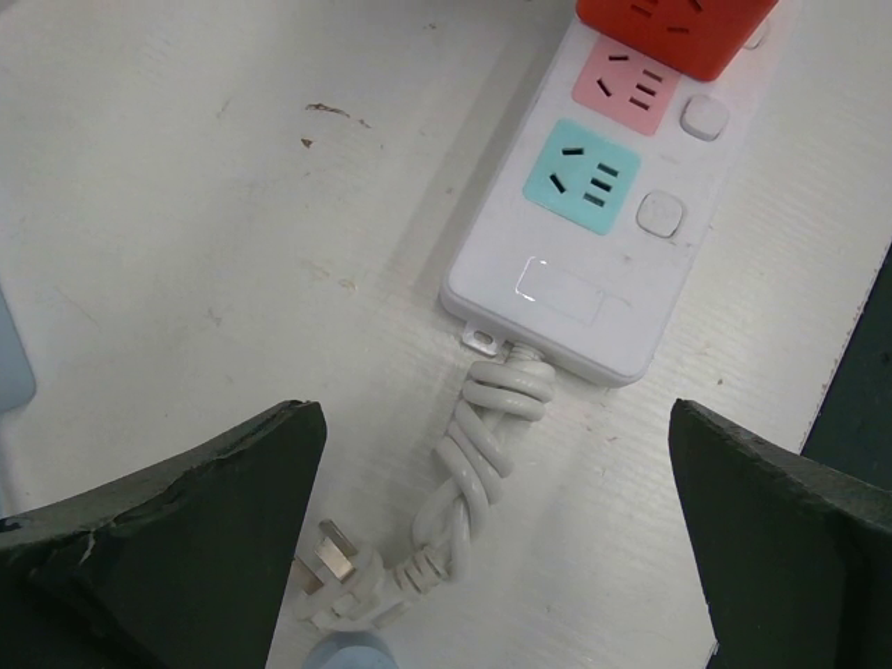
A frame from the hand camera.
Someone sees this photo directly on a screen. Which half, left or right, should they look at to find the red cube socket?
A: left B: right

B

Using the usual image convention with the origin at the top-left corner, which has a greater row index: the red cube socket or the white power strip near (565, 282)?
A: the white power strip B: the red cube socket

A

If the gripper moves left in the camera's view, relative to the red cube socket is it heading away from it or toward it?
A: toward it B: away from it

B

